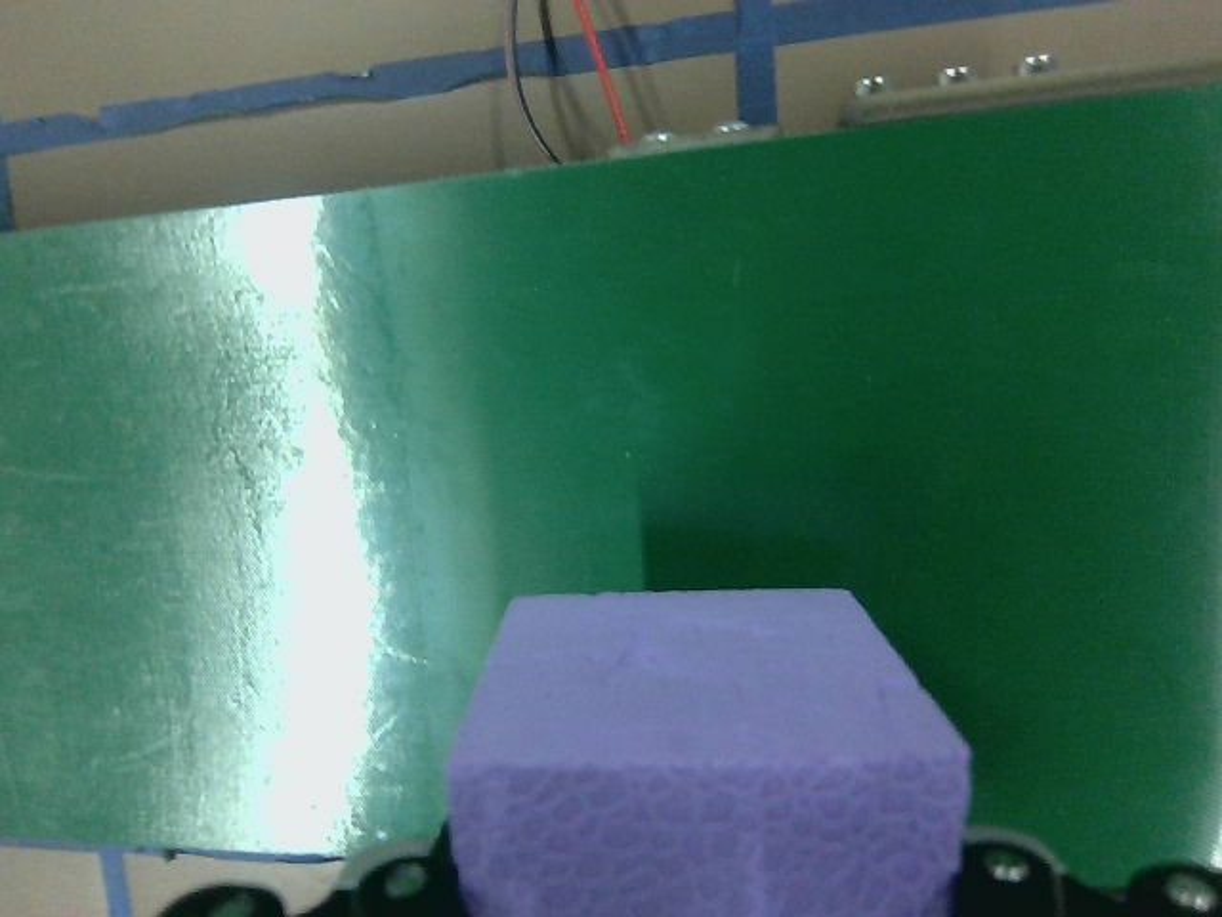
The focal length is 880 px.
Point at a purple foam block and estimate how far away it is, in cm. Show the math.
Location: (673, 753)
Edge pixels: (453, 753), (967, 753)
Apparent size = 967 - 453 = 514 px
Real size ≈ 6.4 cm
Distance = focal length · real size / apparent size = 880 · 6.4 / 514 = 11.0 cm
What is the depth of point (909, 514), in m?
0.175
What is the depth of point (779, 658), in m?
0.135
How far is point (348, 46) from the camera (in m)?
0.251
